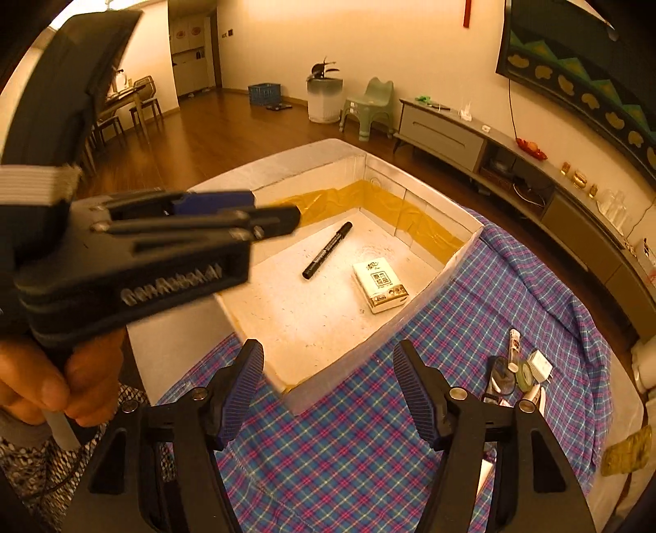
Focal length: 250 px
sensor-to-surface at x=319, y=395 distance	0.2 metres
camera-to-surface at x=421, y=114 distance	1.3 metres
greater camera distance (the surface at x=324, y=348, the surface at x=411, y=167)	the surface at x=411, y=167
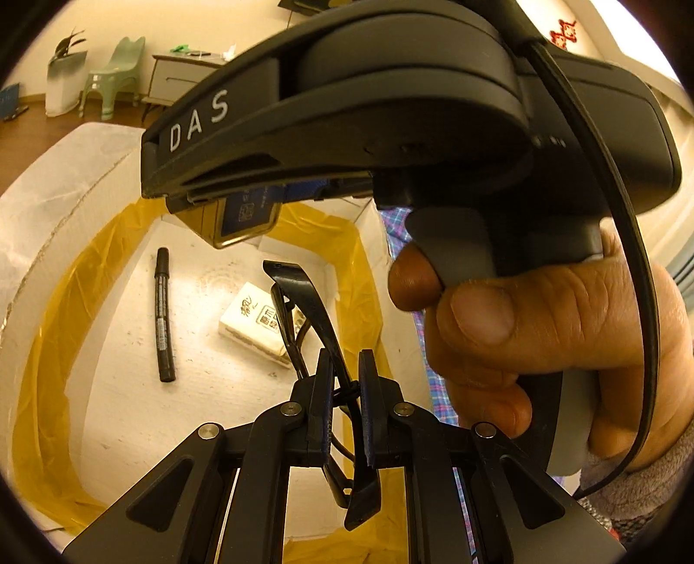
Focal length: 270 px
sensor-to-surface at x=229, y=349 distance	0.2 metres
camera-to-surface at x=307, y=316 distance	0.1 metres
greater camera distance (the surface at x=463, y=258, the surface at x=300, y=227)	the surface at x=300, y=227
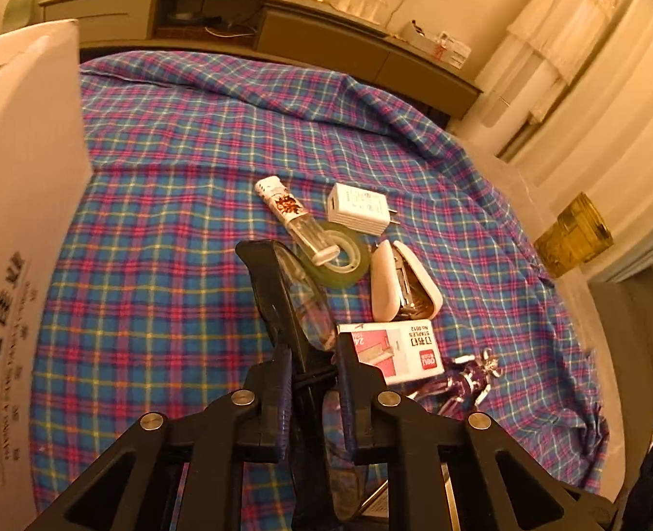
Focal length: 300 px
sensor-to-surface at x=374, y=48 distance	1.1 metres
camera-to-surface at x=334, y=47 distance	1.0 metres
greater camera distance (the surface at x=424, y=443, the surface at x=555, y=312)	the surface at x=555, y=312
